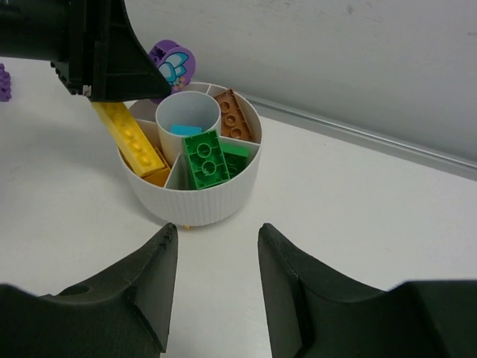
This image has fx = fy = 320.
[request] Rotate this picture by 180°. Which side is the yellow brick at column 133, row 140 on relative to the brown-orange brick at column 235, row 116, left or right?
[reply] right
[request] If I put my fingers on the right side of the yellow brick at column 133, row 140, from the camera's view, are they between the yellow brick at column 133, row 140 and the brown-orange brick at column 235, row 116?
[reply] yes
